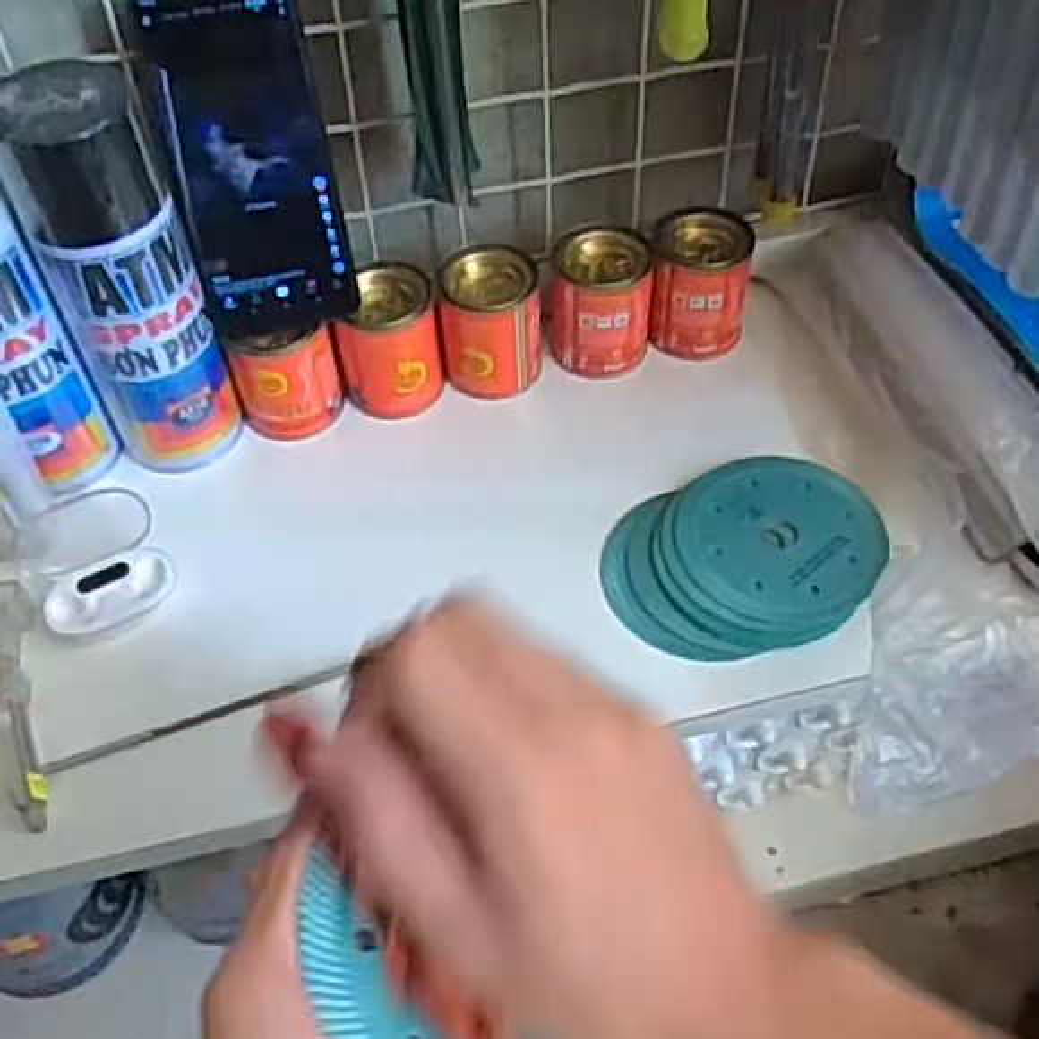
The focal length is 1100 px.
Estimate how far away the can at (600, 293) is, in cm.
61.4
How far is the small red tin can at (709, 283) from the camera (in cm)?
62.4
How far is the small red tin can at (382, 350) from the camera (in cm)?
60.1
